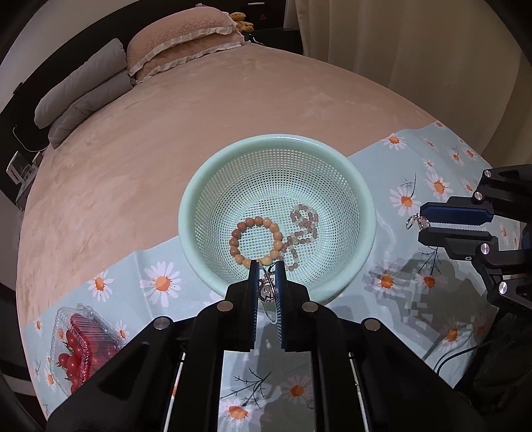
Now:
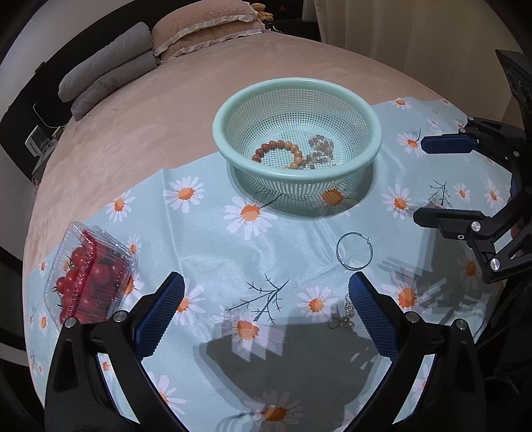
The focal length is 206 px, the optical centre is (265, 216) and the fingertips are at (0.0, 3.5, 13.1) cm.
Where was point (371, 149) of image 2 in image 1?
[365, 249]
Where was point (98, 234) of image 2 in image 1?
[86, 316]
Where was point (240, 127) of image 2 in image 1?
[214, 199]
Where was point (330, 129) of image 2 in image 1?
[315, 194]
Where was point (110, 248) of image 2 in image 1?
[100, 328]
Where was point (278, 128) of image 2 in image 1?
[256, 193]
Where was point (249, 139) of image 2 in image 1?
[224, 212]
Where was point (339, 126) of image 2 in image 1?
[325, 188]
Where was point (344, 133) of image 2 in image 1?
[331, 199]
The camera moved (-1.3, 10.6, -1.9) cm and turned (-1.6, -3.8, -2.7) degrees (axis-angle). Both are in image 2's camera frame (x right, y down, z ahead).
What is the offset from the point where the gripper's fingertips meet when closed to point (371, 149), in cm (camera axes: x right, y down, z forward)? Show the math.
Match in image 1: (365, 249)
Lens distortion: too large to triangulate
Depth by eye ≈ 18.6 cm
Right of the camera ≈ 11.1 cm
Down from the camera ≈ -7.1 cm
From the fingertips = (right, down, depth) - fingertips = (11.1, -7.1, 18.6) - (0.0, 3.5, 13.1) = (11.1, -10.6, 5.5) cm
Would closing now pinch that exact spot? no
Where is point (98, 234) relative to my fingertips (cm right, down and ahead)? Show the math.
Match in image 1: (86, 316)
Lens distortion: too large to triangulate
Depth by eye ≈ 23.1 cm
Right of the camera ≈ -25.0 cm
Down from the camera ≈ 2.6 cm
From the fingertips = (right, down, depth) - fingertips = (-25.0, 2.6, 23.1) - (0.0, 3.5, 13.1) = (-25.0, -0.9, 10.0) cm
Would closing now pinch that exact spot? no
